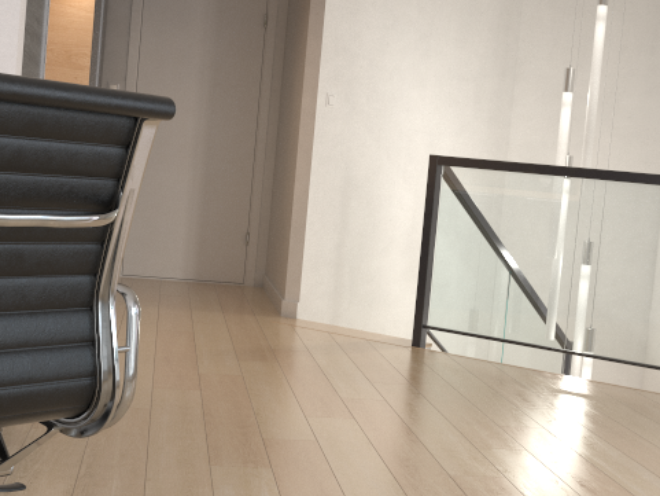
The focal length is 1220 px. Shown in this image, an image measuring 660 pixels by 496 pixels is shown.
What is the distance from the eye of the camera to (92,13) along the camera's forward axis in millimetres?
7136

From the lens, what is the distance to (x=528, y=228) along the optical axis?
19.5 feet

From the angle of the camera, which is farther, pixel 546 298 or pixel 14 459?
pixel 546 298

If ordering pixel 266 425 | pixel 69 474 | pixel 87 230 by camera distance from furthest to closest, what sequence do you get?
1. pixel 266 425
2. pixel 69 474
3. pixel 87 230

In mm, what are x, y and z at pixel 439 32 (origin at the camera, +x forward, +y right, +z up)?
(7884, 715, 1400)

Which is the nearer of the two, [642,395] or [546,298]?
[642,395]

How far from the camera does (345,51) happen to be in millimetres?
7119

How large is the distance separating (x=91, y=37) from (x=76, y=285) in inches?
209

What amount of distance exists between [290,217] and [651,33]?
3.39 m

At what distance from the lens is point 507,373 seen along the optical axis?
5.72 meters

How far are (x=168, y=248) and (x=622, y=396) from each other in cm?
405

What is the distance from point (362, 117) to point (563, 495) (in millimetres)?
4103

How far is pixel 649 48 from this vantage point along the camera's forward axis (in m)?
8.84

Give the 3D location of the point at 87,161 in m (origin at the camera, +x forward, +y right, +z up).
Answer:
(1.99, -0.39, 0.14)

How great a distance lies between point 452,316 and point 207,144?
2.90m

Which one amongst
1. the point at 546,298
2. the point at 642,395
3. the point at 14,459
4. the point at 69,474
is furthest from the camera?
the point at 546,298

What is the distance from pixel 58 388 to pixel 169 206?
6.48 m

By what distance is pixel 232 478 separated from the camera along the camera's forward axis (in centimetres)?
347

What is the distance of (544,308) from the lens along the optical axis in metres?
5.89

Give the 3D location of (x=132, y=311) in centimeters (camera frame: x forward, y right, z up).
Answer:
(215, -34, -11)

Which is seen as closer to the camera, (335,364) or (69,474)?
(69,474)

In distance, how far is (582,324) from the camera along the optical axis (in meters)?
5.76

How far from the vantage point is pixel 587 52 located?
8.78 m
